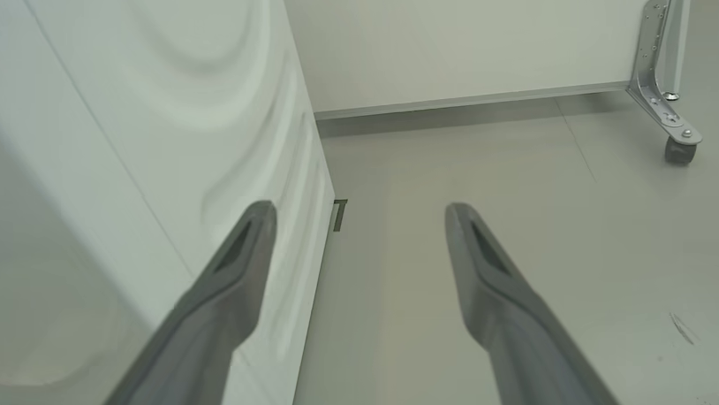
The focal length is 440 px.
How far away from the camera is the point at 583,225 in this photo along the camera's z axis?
2.114 ft

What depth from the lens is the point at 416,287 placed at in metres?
0.608

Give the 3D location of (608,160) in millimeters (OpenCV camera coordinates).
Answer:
(413, -71, 738)

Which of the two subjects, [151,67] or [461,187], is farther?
[461,187]

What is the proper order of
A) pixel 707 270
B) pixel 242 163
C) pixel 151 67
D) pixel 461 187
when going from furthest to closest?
pixel 461 187
pixel 707 270
pixel 242 163
pixel 151 67

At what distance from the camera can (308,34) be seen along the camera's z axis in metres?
0.739

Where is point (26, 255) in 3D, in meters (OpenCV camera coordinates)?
(-0.181, 0.029, 0.228)

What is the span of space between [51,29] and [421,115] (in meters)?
0.812

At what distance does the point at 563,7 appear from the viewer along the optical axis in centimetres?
69.2

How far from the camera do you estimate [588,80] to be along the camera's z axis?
77.5cm

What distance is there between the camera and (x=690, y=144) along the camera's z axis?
668mm

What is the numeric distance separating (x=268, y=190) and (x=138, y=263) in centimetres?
20.9

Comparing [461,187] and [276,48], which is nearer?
[276,48]

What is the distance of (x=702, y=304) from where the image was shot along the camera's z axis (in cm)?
52.3

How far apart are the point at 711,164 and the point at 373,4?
0.593 metres

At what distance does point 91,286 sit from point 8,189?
0.242 ft

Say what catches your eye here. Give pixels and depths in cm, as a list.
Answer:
- caster (679,149): 68.3 cm

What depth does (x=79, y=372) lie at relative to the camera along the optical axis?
1.054 feet
